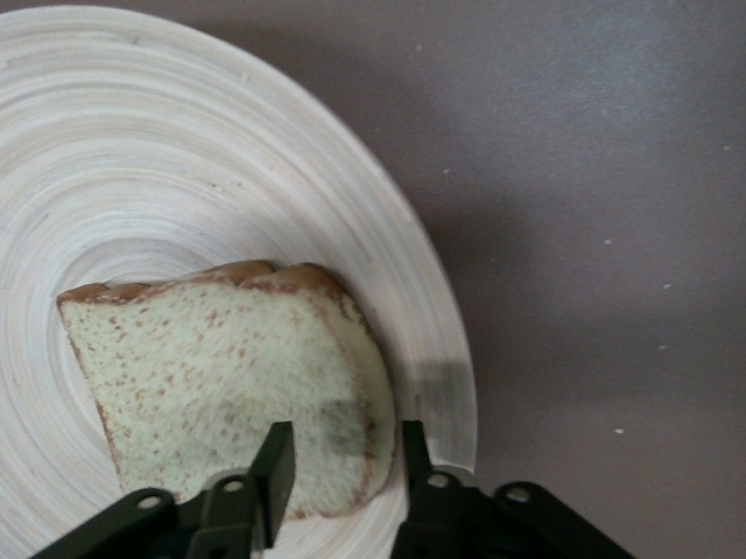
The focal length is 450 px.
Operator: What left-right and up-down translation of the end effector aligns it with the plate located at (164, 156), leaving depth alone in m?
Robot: 0.073 to the left / 0.107 up
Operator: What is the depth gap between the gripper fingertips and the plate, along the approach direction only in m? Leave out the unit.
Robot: 0.028
